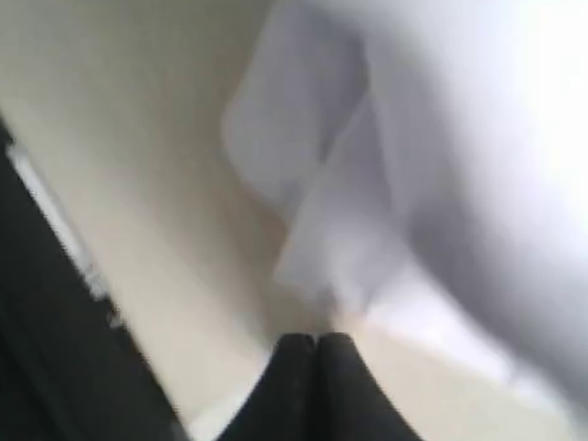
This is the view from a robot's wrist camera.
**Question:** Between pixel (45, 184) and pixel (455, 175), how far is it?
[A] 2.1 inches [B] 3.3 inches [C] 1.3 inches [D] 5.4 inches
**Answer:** [B]

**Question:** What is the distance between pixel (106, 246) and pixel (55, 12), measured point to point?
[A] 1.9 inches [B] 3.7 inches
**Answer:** [A]

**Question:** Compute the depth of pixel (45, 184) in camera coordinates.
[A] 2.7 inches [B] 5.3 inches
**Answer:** [B]

